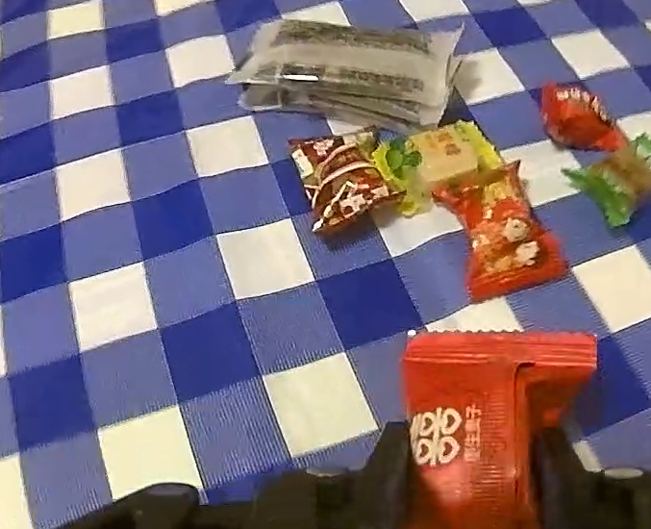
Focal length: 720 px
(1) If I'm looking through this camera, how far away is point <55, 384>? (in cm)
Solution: Looks like 22.3 cm.
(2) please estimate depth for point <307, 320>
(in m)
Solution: Roughly 0.235 m.
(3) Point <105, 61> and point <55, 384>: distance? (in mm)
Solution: The distance is about 158 mm.
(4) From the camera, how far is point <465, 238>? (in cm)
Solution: Around 24.7 cm.
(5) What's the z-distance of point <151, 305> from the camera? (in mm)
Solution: Somewhere near 239 mm.
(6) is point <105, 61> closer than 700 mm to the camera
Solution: Yep
